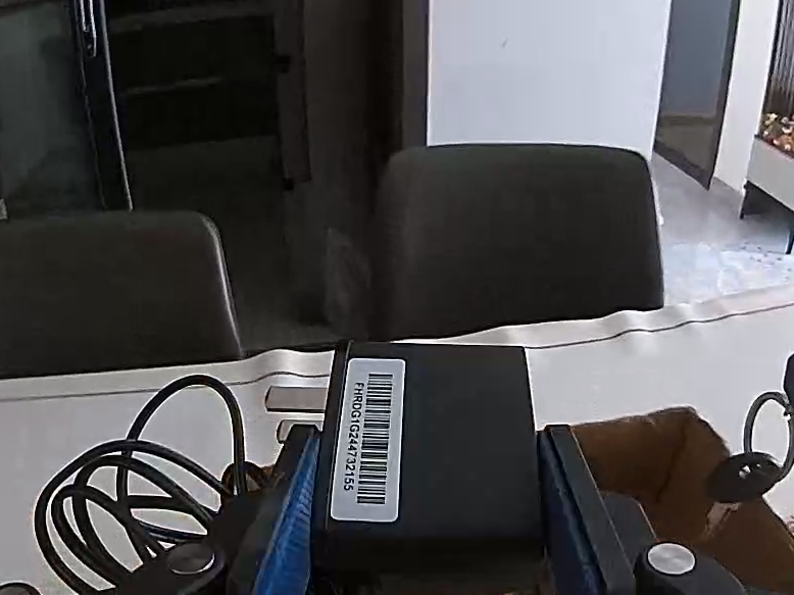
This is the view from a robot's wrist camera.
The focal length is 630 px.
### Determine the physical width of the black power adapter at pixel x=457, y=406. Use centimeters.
4

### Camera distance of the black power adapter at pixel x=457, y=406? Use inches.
5

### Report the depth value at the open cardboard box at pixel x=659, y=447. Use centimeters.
31

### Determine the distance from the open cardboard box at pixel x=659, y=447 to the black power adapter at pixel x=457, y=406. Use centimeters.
23

